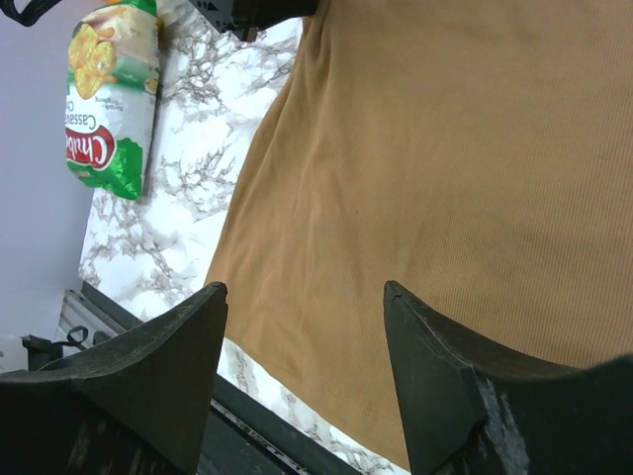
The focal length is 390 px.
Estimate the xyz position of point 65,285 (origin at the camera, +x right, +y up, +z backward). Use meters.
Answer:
(-0.474, -0.086, -0.719)

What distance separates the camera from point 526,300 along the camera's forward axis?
20.5cm

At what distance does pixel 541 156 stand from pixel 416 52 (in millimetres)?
119

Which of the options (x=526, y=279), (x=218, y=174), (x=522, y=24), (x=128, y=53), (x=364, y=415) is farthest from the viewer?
(x=128, y=53)

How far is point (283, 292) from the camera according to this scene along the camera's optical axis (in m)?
0.329

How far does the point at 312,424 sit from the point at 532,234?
208 millimetres

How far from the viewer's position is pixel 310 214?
1.049 ft

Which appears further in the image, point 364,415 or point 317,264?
point 317,264

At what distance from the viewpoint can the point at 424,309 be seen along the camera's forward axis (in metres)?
0.112

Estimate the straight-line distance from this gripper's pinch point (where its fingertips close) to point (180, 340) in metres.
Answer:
0.057

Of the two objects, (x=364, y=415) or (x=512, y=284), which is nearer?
(x=512, y=284)

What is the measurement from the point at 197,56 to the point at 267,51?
0.152 metres

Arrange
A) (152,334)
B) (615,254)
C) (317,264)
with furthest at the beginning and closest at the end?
1. (317,264)
2. (615,254)
3. (152,334)

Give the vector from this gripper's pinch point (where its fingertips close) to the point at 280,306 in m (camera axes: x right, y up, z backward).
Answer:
(-0.027, -0.037, -0.181)

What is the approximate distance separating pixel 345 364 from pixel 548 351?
0.131 metres

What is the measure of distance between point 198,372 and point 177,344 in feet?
0.066

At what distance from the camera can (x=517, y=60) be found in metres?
0.226

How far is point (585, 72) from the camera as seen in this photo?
0.201m

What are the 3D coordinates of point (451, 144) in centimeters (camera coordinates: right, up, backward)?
(8.4, 6.0, -24.6)

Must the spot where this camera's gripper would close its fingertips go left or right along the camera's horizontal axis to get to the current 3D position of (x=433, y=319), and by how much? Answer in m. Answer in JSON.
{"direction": "right", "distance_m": 0.036}

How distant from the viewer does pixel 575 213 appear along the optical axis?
19.5 cm

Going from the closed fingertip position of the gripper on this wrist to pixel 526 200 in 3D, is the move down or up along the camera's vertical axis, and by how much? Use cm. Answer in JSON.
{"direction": "up", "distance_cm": 4.1}

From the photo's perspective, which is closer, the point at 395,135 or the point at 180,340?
the point at 180,340

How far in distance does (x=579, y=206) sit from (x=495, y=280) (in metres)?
0.056

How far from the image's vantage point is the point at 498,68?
0.763ft

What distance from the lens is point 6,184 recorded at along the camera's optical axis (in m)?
0.632

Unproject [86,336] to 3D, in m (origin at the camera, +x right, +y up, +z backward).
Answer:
(-0.351, -0.147, -0.580)
